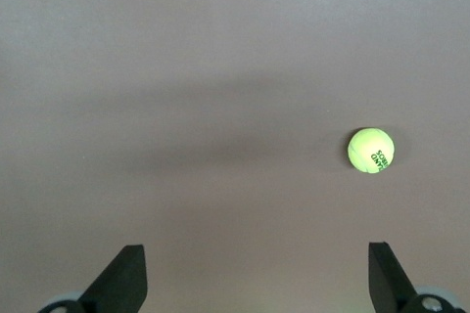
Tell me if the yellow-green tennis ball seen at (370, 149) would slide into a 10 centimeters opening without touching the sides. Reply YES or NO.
YES.
